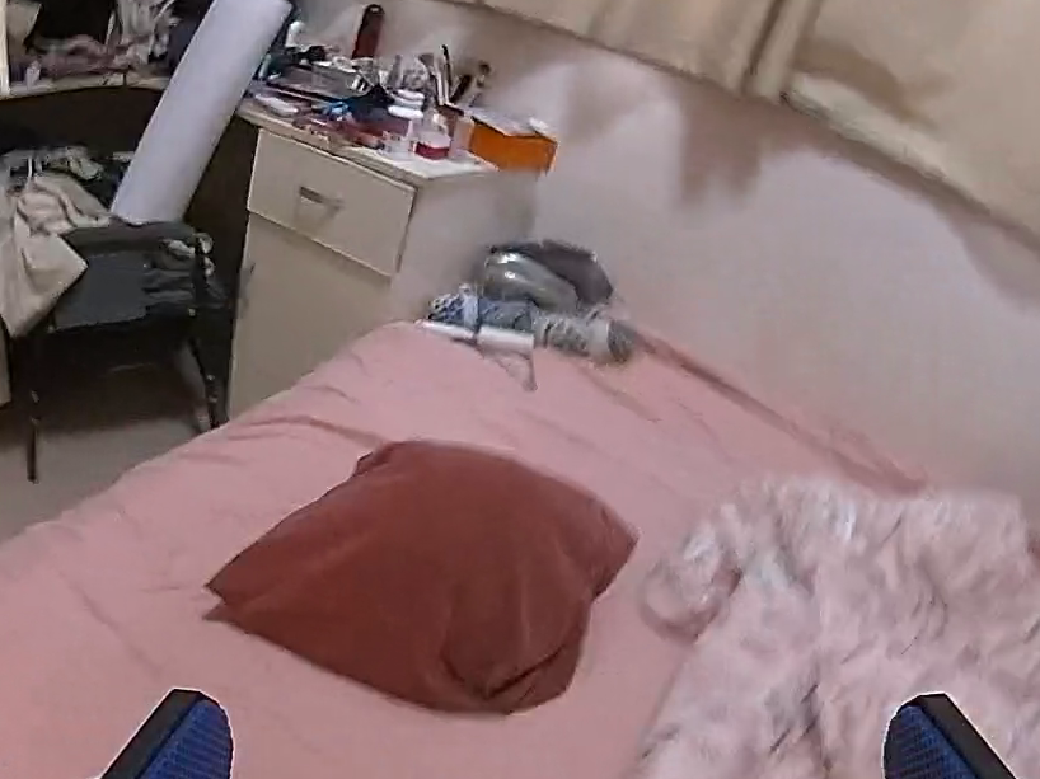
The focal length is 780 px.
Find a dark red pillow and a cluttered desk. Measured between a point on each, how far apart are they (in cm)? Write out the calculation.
Dark red pillow: at (429, 580), depth ≈ 78.6 cm
Cluttered desk: at (352, 160), depth ≈ 123.6 cm
Offset in the image plane ≈ 68.3 cm
Depth offset = 123.6 - 78.6 = 45.0 cm
Straight-line distance = √(offset in the image plane² + depth offset²) = √(68.3² + 45.0²) = 81.8 cm
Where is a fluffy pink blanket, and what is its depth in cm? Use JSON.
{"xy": [811, 772], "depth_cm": 81.5}
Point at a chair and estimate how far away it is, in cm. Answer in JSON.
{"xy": [111, 287], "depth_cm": 128.8}
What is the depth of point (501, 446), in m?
1.174
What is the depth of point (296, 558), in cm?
78.2
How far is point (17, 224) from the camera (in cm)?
114.0
